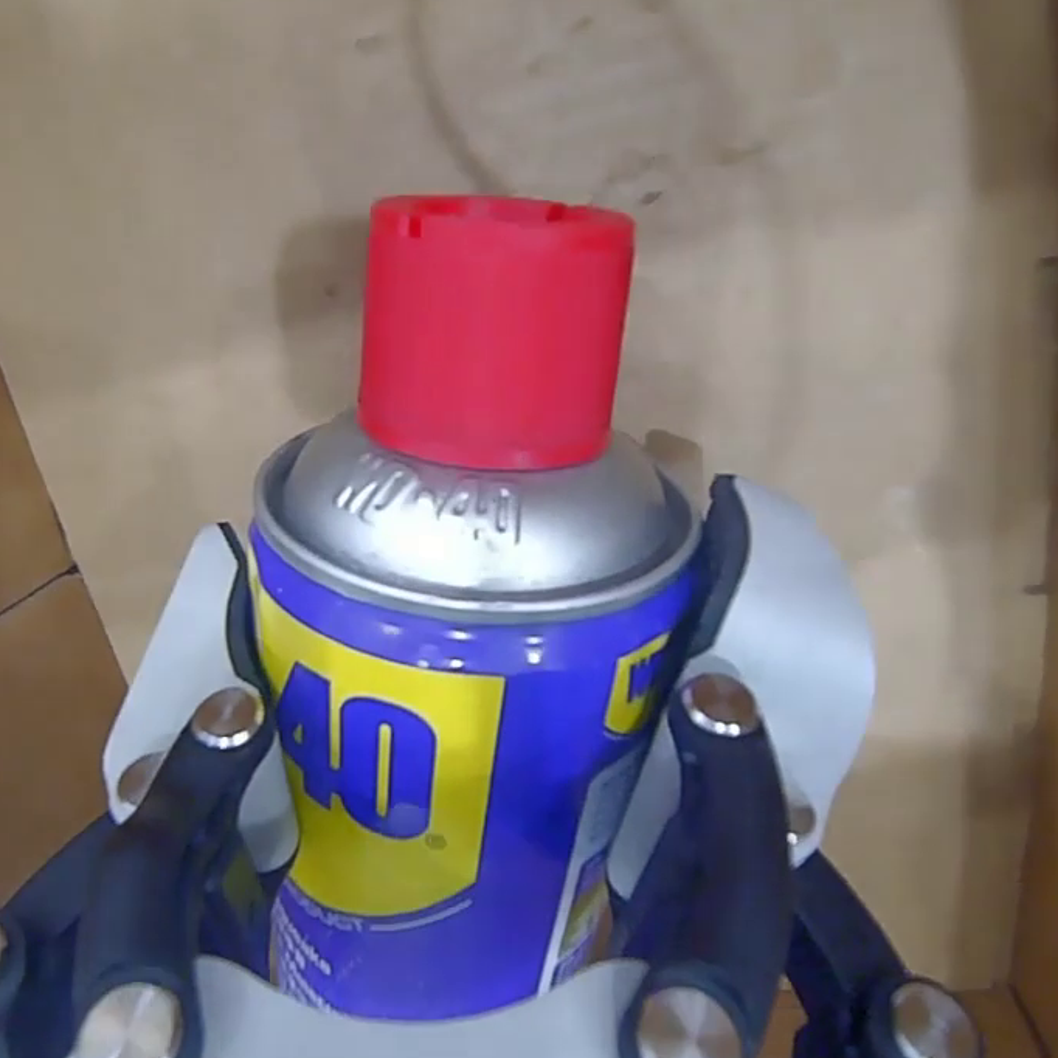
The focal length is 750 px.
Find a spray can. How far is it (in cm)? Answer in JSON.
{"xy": [472, 562], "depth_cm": 8.5}
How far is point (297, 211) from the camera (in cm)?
14.4
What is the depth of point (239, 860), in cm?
8.5
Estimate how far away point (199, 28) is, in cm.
13.6
